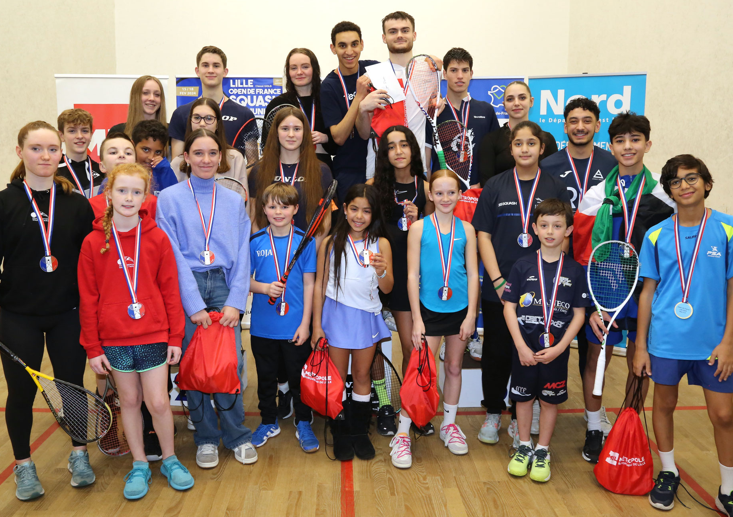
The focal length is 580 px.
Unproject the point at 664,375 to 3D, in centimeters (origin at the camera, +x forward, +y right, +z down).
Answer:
(266, 137, 54)

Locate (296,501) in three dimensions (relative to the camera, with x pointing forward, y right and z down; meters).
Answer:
(2.77, -0.34, 1.17)

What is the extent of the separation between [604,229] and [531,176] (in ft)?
1.63

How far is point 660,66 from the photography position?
242 inches

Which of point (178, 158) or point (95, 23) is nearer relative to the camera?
point (178, 158)

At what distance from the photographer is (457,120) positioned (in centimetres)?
386

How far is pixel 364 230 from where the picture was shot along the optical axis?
3.23 meters

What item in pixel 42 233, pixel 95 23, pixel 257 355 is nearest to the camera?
pixel 42 233

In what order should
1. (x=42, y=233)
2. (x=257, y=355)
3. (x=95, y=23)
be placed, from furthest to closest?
(x=95, y=23) → (x=257, y=355) → (x=42, y=233)

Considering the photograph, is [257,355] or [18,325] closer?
[18,325]

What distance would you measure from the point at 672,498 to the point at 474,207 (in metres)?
1.89

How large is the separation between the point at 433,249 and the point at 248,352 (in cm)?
271

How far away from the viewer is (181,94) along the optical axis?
6142mm

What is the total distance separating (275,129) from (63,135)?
126cm

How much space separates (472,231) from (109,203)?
6.23ft

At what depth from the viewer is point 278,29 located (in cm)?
784

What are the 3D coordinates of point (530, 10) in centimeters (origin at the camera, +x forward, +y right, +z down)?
(793, 225, -339)

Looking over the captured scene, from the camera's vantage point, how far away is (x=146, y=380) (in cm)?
277

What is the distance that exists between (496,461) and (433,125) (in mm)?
2017

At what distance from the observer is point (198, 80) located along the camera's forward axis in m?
6.12

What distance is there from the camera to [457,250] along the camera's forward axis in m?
3.23

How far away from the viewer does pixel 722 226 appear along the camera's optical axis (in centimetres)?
259

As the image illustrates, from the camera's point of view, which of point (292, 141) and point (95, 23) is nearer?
point (292, 141)
